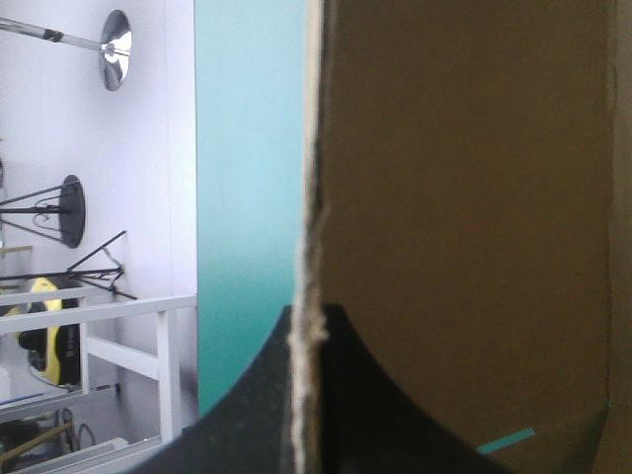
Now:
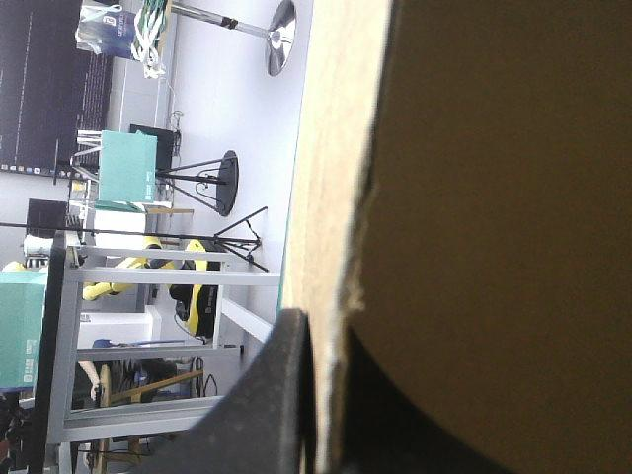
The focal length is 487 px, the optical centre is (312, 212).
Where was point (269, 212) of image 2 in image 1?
[129, 236]
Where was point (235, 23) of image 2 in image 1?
[60, 35]
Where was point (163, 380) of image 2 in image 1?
[25, 443]
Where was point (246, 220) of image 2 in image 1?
[103, 248]
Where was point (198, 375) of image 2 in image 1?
[68, 428]
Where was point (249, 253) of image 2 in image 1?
[111, 283]
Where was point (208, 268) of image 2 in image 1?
[64, 306]
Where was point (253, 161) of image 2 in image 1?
[101, 184]
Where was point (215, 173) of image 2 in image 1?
[55, 201]
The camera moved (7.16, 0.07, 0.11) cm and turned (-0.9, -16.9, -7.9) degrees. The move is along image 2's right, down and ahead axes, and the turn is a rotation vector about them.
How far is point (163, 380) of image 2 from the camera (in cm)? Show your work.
Match in image 1: (25, 443)
Lens distortion: small
Without the rotation = (25, 443) rotated by (0.9, 16.9, 7.9) degrees = (171, 379)
Parallax in x = 171 - 163 = 8 px, too small to triangulate
Depth ~ 369.6 cm
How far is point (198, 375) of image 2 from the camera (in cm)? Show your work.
Match in image 1: (68, 428)
Lens distortion: small
Without the rotation = (68, 428) rotated by (0.9, 16.9, 7.9) degrees = (206, 375)
Parallax in x = 206 - 198 = 8 px, too small to triangulate
Depth ~ 382.9 cm
